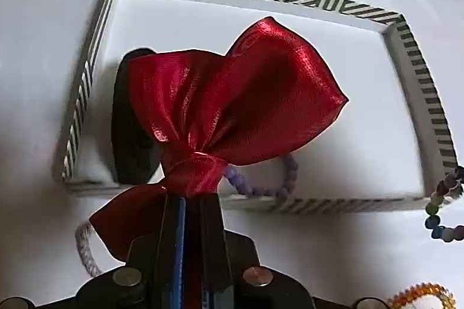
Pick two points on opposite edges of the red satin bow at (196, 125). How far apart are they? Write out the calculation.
Real span ≈ 5.3 cm
Opposite edges: (151, 55), (224, 169)
Span in pixels = √((224 − 151)² + (169 − 55)²) = 135 px
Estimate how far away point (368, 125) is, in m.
0.323
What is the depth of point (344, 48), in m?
0.374
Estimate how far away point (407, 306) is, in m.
0.234
